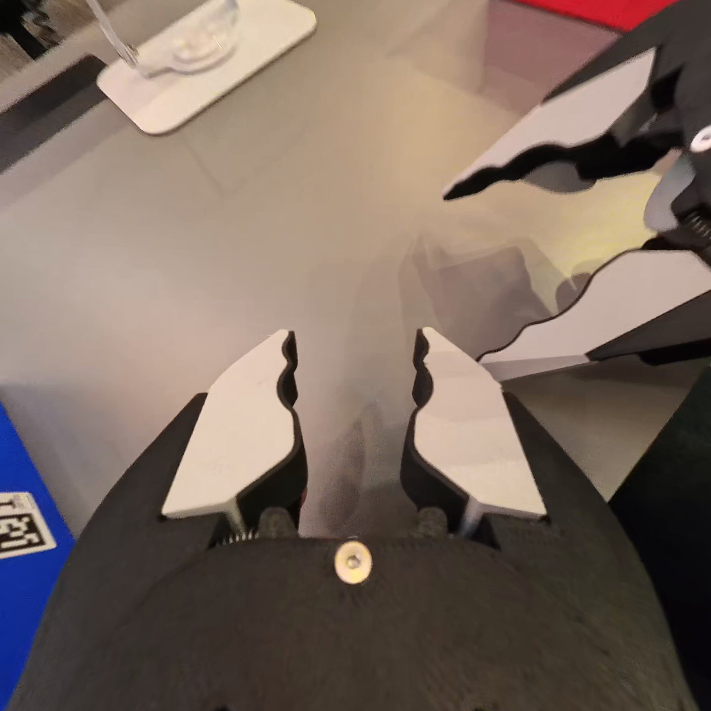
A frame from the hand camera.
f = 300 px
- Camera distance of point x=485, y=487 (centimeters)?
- 6.4 centimeters
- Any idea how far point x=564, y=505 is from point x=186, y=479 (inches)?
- 3.2 inches
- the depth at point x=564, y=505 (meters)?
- 0.061 meters
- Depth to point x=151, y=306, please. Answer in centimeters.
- 22.8 centimeters
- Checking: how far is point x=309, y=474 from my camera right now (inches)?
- 6.7 inches
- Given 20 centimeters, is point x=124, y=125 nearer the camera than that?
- no
